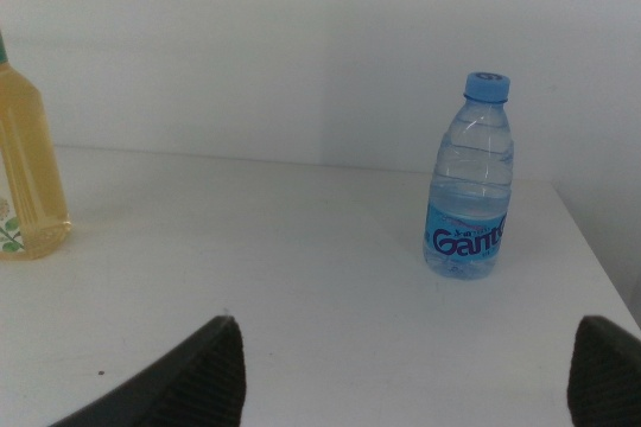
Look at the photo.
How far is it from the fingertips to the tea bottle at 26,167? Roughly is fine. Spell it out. Three hundred eighty-six millimetres.
